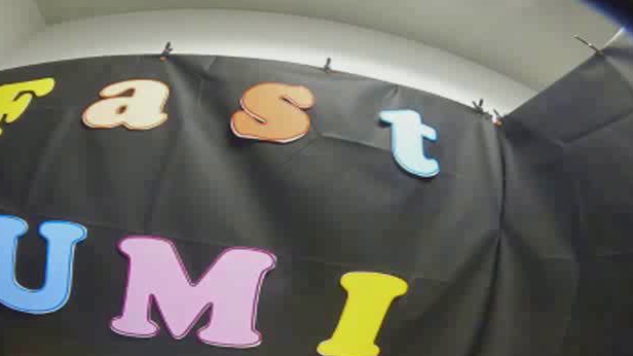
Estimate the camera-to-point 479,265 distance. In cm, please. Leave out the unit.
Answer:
80.2
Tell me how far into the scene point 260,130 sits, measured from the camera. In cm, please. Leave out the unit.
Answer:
76.0
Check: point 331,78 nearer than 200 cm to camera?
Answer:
yes
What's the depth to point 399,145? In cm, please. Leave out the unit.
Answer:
83.9
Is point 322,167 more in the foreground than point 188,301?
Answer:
no
